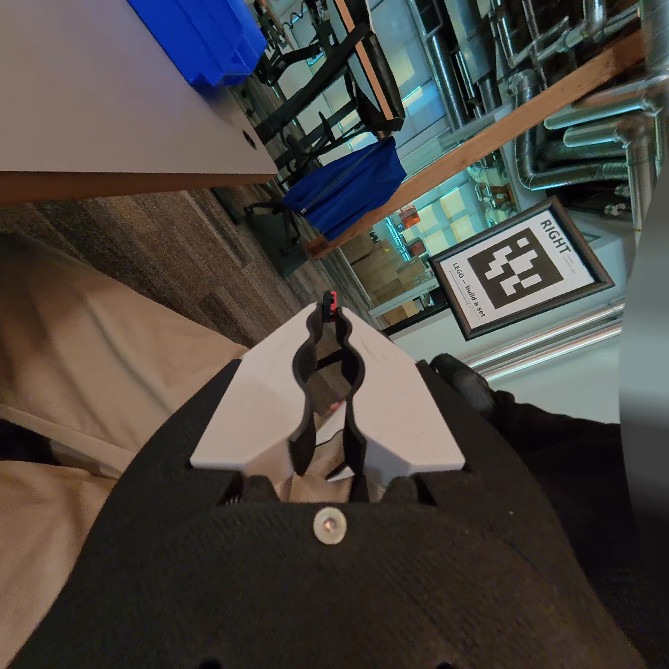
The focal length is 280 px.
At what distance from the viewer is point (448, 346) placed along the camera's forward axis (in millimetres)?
3033

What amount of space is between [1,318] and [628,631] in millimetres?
479

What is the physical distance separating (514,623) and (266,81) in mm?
3995

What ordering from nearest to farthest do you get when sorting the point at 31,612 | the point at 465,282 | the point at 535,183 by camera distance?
1. the point at 31,612
2. the point at 465,282
3. the point at 535,183

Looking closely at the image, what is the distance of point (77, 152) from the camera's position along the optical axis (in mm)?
183

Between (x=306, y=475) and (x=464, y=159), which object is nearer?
(x=306, y=475)

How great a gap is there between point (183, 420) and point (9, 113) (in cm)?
21.8

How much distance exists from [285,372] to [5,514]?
20.4 centimetres

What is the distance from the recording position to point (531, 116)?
2.230 m

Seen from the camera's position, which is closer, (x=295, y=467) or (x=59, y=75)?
(x=295, y=467)

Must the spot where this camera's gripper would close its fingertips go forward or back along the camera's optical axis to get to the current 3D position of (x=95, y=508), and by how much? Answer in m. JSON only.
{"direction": "forward", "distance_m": 0.040}

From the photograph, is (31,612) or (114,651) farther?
(31,612)

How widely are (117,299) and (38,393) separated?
0.350 feet

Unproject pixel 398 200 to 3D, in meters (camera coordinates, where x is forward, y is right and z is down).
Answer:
(2.603, 0.590, -1.246)

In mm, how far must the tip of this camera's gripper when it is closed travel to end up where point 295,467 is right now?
94

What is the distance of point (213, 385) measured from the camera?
0.085 metres

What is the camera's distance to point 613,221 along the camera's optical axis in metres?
2.635

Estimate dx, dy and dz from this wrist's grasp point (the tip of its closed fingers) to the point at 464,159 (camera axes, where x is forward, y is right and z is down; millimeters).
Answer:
(2257, 1117, -1485)

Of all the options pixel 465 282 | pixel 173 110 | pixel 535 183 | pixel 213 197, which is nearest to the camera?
pixel 173 110

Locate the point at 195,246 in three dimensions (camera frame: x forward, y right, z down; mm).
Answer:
(1382, -682, -432)

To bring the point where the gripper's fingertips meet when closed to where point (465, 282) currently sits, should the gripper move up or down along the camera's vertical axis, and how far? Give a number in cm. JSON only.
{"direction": "up", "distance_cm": 12.0}

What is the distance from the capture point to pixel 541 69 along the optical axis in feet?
9.558

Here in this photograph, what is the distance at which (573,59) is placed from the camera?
269.2cm

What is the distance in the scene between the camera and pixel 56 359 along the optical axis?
23.1 cm

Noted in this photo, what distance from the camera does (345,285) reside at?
3.712 metres

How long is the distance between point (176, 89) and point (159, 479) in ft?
1.539

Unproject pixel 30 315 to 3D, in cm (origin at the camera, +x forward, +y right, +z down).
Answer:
(23.1, -25.0, -1.5)
